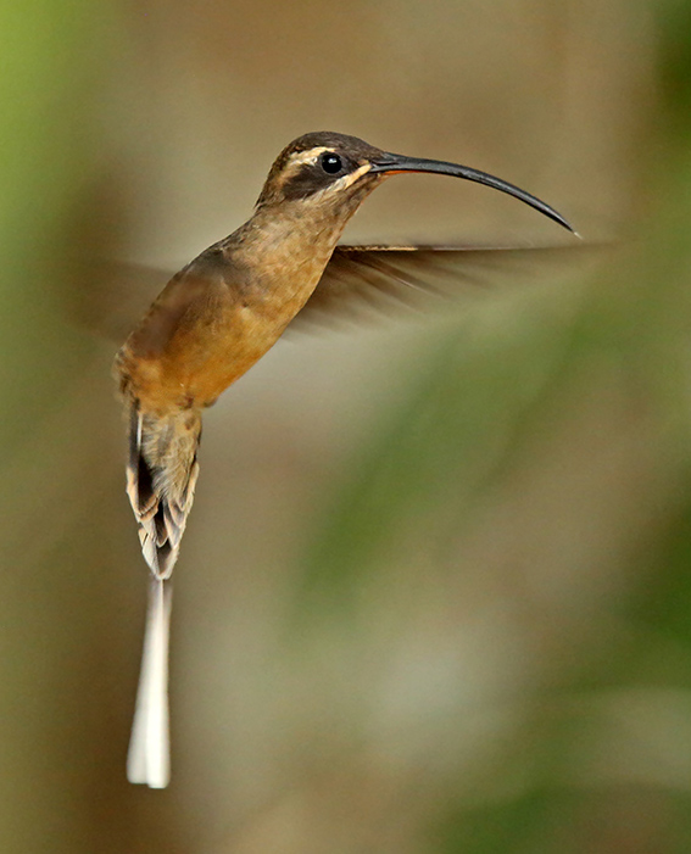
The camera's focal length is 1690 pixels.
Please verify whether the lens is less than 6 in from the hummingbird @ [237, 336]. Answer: No
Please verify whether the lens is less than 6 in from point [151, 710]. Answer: No
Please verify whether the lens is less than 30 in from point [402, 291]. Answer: Yes
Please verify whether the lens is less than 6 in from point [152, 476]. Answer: No
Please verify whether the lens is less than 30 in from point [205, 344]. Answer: Yes
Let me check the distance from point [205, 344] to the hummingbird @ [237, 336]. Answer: About 0.3 in.
